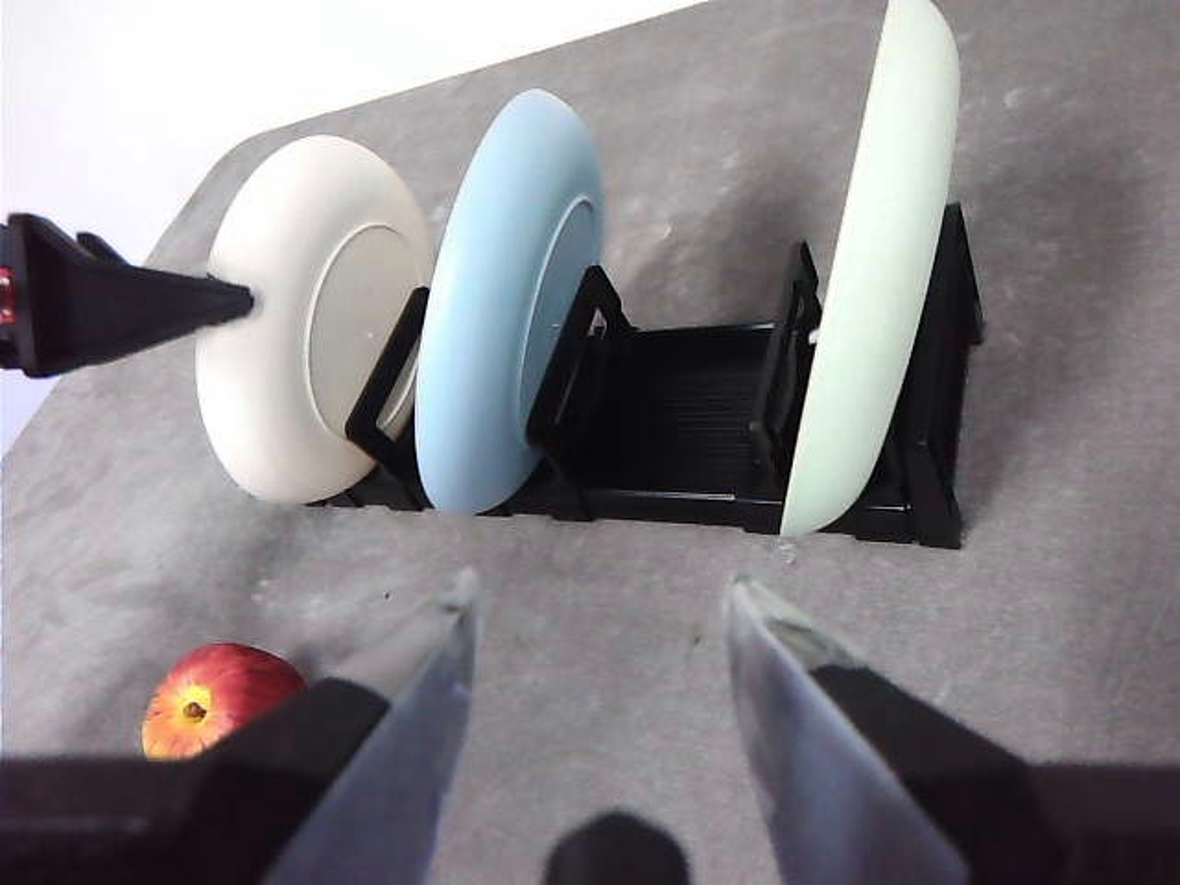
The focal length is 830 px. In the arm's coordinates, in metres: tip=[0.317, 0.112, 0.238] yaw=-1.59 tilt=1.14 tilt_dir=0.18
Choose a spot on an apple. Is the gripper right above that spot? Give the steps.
Apple: pixel (224, 683)
Where the gripper would land: below the image
Gap right in the image ≈ -0.269 m
Gap up in the image ≈ 0.110 m
Image right, in the arm's axes = (cos(yaw), sin(yaw)) = (cos(-1.59), sin(-1.59)) = (-0.019, -1.000)
Image up, in the arm's axes = (-sin(yaw), cos(yaw)) = (1.000, -0.019)
Move = gap right · image right + gap up · image up = -0.269 · (-0.019, -1.000) + 0.110 · (1.000, -0.019) = (0.115, 0.267) m
Target = tip + move = (0.317, 0.112) + (0.115, 0.267) = (0.432, 0.379) m
Length of the move = √(0.115² + 0.267²) = 0.291 m
Lined up (within 0.02 m)? 0.291 ≥ 0.02, so no
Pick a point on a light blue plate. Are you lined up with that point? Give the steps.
Light blue plate: pixel (522, 238)
Where the gripper would land: below the image
Gap right in the image ≈ -0.055 m
Gap up in the image ≈ 0.196 m
Image right, in the arm's axes = (cos(yaw), sin(yaw)) = (cos(-1.59), sin(-1.59)) = (-0.019, -1.000)
Image up, in the arm's axes = (-sin(yaw), cos(yaw)) = (1.000, -0.019)
Move = gap right · image right + gap up · image up = -0.055 · (-0.019, -1.000) + 0.196 · (1.000, -0.019) = (0.197, 0.051) m
Target = tip + move = (0.317, 0.112) + (0.197, 0.051) = (0.514, 0.163) m
Length of the move = √(0.197² + 0.051²) = 0.203 m
Lined up (within 0.02 m)? 0.203 ≥ 0.02, so no
